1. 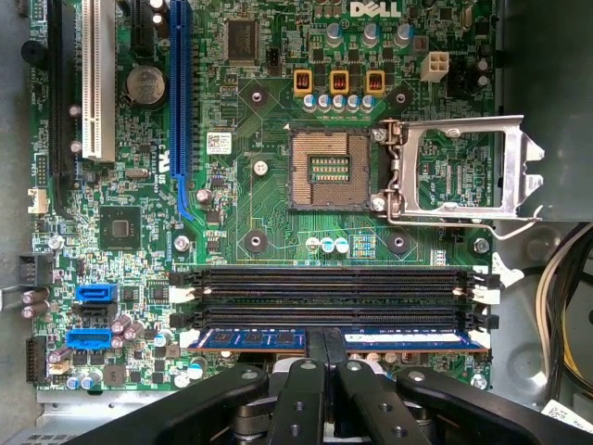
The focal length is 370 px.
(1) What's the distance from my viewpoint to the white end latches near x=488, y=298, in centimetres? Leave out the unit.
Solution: 18
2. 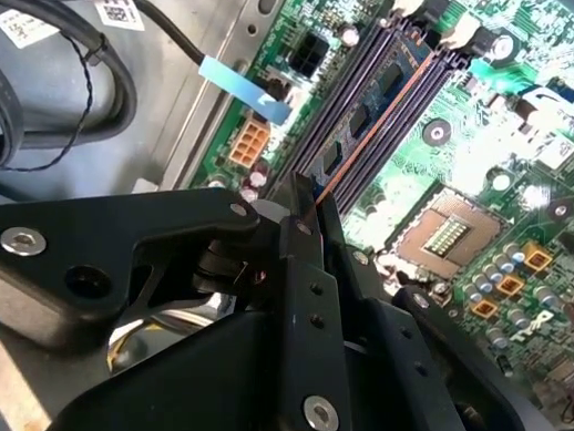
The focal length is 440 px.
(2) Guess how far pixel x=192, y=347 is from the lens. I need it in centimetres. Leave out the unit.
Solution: 7
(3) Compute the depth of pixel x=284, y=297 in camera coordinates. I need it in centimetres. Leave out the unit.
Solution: 9
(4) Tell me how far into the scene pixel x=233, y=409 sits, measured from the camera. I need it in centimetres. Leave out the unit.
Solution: 6
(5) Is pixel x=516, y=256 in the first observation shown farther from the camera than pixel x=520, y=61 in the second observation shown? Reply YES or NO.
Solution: YES
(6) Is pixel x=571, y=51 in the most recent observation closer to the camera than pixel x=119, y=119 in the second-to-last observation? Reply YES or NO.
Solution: YES
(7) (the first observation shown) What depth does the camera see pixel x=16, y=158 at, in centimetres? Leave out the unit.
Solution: 19
